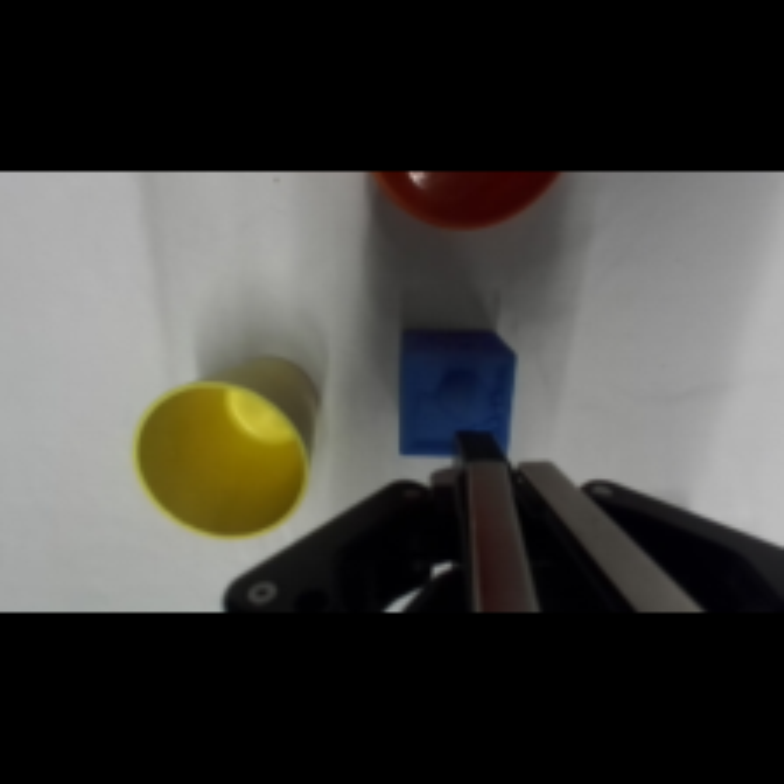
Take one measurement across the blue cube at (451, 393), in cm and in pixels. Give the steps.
True span ~ 5.7 cm
Opposite edges: (400, 393), (512, 393)
Apparent span = 512 - 400 = 112 px
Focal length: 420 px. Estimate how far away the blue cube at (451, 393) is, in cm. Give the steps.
Depth = focal length * true span / apparent span = 420 * 5.7 / 112 = 21.4 cm
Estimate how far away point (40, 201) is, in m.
0.235
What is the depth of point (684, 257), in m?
0.241
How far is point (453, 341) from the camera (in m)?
0.236
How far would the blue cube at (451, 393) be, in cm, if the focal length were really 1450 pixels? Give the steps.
Depth = focal length * true span / apparent span = 1450 * 5.7 / 112 = 73.8 cm
